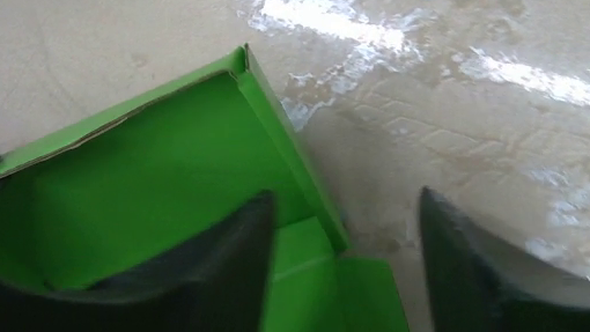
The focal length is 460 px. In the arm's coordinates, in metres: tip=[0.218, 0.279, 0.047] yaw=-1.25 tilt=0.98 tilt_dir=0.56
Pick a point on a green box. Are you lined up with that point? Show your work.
Green box: at (123, 184)
Going straight down, the gripper lands at: (376, 194)
Gap right in the image: about -0.080 m
Gap up in the image: about 0.004 m
Image right, in the arm's axes = (cos(yaw), sin(yaw)) = (cos(-1.25), sin(-1.25)) = (0.315, -0.949)
Image up, in the arm's axes = (-sin(yaw), cos(yaw)) = (0.949, 0.315)
Move = gap right * image right + gap up * image up = -0.080 * (0.315, -0.949) + 0.004 * (0.949, 0.315) = (-0.021, 0.077) m
New position = tip + move = (0.218, 0.279) + (-0.021, 0.077) = (0.197, 0.356) m
Distance to move = sqrt((-0.021)^2 + 0.077^2) = 0.080 m
Lined up (within 0.02 m)? 0.080 >= 0.02, so no
